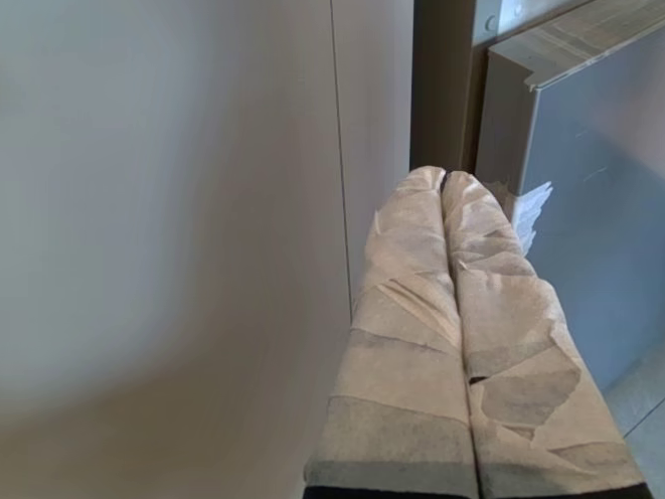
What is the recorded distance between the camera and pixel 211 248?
41.2 centimetres

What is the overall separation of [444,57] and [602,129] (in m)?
0.139

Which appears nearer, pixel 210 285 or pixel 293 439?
pixel 210 285

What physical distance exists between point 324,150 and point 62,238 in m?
0.170

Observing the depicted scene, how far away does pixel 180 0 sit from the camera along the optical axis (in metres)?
0.306

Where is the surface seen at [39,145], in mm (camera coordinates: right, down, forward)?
(-131, -47, 302)

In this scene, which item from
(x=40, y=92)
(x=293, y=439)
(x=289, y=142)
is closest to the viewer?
(x=40, y=92)

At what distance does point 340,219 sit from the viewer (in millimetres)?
485

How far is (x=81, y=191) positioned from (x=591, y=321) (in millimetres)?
639

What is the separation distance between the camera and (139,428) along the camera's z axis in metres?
0.466

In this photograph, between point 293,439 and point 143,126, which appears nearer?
point 143,126

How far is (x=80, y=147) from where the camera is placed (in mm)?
316

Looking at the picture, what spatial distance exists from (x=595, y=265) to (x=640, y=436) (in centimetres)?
54.7

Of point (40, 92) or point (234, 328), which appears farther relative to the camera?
point (234, 328)

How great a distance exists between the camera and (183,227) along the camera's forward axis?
38.7cm

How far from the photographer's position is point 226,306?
0.455 meters

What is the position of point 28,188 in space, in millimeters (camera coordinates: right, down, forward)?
(-139, -28, 311)

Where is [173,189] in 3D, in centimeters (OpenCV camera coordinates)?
(-8.7, -3.3, 36.7)

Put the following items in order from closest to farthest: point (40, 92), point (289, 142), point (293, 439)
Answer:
point (40, 92) < point (289, 142) < point (293, 439)

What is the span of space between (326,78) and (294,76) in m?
0.026

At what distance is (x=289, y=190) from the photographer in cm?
43.0

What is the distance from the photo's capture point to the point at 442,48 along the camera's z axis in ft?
1.492

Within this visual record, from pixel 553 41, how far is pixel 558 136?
6.6 centimetres
